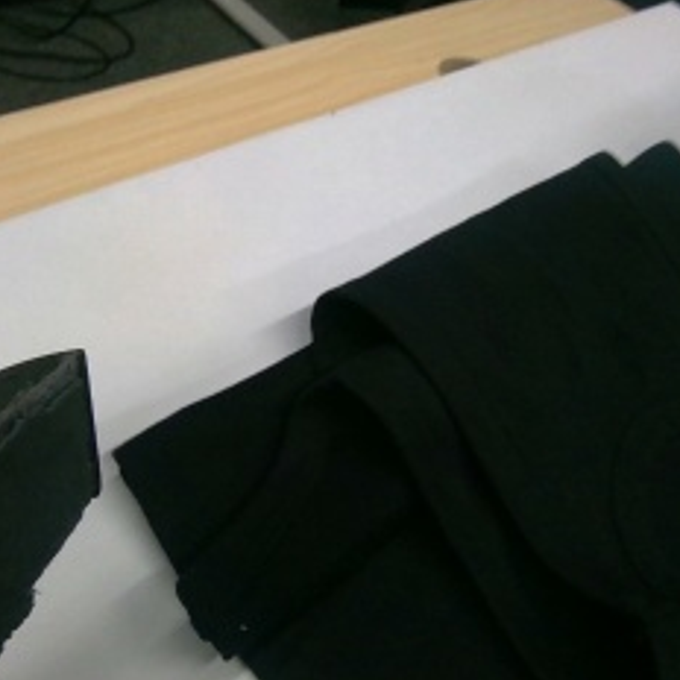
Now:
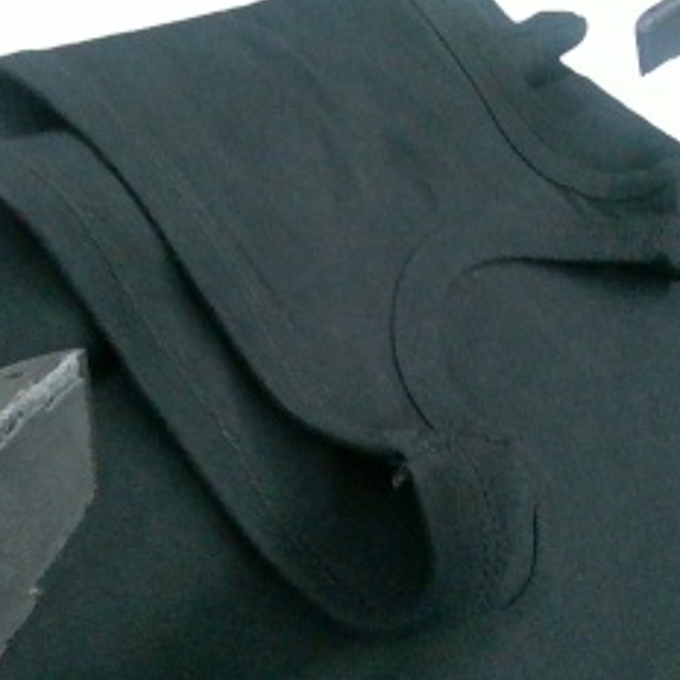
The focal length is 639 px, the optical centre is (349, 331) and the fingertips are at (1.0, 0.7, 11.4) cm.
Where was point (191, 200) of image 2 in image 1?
[474, 394]
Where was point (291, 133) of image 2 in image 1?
[537, 330]
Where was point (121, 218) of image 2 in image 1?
[432, 412]
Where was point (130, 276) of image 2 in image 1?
[439, 456]
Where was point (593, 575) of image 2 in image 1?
out of view
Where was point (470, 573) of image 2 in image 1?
out of view
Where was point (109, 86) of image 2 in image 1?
[417, 305]
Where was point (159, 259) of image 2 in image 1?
[455, 441]
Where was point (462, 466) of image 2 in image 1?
out of view
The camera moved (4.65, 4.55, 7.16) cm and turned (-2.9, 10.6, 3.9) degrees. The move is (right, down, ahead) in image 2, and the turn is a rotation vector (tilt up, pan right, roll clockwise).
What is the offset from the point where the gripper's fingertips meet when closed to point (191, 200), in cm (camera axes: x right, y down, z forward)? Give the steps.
In image 1: (474, 394)
Lens distortion: small
Without the rotation = (474, 394) rotated by (2.9, -10.6, -3.9) degrees = (357, 356)
Disparity in x = 357 - 191 = 166 px
Pixels from centre = 357 - 349 = 8 px
Depth = (focal length · move right - pixels from centre · move ahead) / disparity = (639 · 4.65 - 8 · 7.16) / 166 = (2971.35 - 57.28) / 166 = 2914.07 / 166 = 17.6 cm
Right of the camera = (x - centre x) · depth / focal length = (191 - 349) · 17.6 / 639 = -4.4 cm
Down from the camera = (y - centre y) · depth / focal length = (200 - 331) · 17.6 / 639 = -3.6 cm
From the fingertips = (right, down, depth) - fingertips = (-4.4, -3.6, 17.6) - (1.0, 0.7, 11.4) = (-5.4, -4.3, 6.2) cm
If I closed now, would that point be between the fingertips? no
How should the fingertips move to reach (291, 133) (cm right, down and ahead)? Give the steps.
In image 1: (537, 330)
Lens distortion: small
Without the rotation = (537, 330) rotated by (2.9, -10.6, -3.9) degrees = (413, 290)
Disparity in y = 290 - 133 = 157 px
Pixels from centre = 290 - 331 = -41 px
Depth = (focal length · move down - pixels from centre · move ahead) / disparity = (639 · 4.55 - (-41) · 7.16) / 157 = (2907.45 - (-293.56)) / 157 = 3201.01 / 157 = 20.4 cm
Right of the camera = (x - centre x) · depth / focal length = (291 - 349) · 20.4 / 639 = -1.9 cm
Down from the camera = (y - centre y) · depth / focal length = (133 - 331) · 20.4 / 639 = -6.3 cm
From the fingertips = (right, down, depth) - fingertips = (-1.9, -6.3, 20.4) - (1.0, 0.7, 11.4) = (-2.9, -7.0, 9.0) cm
If I closed now, would that point be between the fingertips? no
